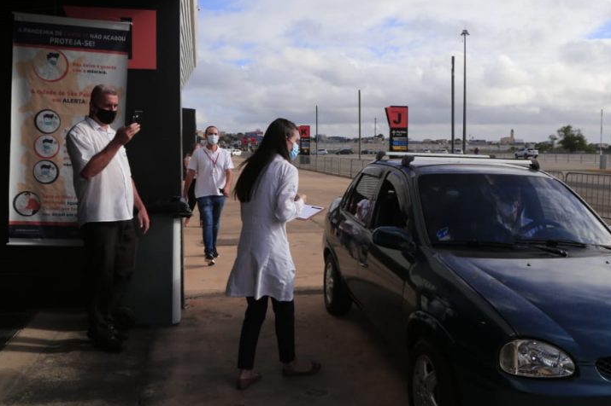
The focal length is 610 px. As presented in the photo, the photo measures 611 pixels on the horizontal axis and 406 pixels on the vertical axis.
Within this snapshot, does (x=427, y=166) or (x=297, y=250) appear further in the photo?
(x=297, y=250)

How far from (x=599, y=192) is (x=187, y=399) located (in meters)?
13.2

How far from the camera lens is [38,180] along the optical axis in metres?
5.33

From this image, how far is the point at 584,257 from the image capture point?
3.68 meters

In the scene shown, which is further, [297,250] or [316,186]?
[316,186]

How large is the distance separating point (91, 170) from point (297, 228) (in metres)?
7.76

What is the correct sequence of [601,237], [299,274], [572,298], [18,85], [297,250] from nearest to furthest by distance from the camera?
[572,298] → [601,237] → [18,85] → [299,274] → [297,250]

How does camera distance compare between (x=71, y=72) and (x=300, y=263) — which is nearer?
(x=71, y=72)

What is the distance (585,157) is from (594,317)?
222 ft

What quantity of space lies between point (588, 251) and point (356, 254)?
5.79 ft

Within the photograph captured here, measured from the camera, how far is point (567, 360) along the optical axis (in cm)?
275

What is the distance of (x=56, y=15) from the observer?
5.46 m

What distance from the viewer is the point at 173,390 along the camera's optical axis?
418 cm

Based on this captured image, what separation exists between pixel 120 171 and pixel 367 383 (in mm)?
2359

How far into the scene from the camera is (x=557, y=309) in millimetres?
2945

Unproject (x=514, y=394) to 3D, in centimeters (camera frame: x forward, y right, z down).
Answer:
(273, 95, 87)

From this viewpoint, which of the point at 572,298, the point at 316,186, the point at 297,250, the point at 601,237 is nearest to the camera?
the point at 572,298

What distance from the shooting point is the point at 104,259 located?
183 inches

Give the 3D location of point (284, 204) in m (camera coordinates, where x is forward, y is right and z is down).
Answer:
(3.96, -0.13, 0.01)

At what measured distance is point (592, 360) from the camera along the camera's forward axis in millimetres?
2727

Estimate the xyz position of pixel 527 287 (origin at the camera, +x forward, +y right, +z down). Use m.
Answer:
(3.14, 1.17, 0.45)

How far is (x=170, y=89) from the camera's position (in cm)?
545

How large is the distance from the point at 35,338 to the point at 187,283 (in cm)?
229
